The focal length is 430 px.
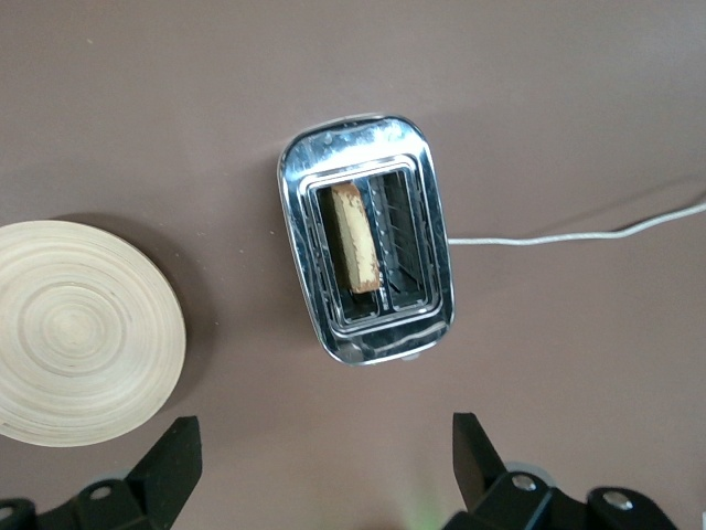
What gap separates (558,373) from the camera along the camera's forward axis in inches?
27.67

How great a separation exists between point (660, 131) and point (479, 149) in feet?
0.943

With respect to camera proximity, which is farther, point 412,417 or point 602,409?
point 602,409

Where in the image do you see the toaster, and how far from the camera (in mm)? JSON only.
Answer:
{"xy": [366, 145], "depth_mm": 402}

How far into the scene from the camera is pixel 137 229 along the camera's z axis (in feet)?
1.844

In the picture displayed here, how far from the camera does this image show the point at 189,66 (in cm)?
52.8

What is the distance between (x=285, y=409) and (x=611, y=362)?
21.47 inches

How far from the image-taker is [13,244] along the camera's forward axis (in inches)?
20.00

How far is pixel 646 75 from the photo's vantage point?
24.19 inches

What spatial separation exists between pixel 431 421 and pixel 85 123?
0.648 m

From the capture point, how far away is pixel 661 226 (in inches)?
26.42

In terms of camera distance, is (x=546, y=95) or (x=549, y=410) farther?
(x=549, y=410)

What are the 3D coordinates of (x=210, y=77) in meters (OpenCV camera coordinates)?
(-0.183, -0.238, 0.534)

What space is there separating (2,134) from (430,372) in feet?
2.152

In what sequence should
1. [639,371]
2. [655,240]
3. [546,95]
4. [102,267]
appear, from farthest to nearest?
[639,371] → [655,240] → [546,95] → [102,267]

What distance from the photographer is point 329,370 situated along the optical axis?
64.3cm

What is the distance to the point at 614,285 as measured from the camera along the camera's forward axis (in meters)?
0.682

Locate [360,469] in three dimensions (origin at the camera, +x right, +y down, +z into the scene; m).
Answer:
(0.007, 0.329, 0.689)
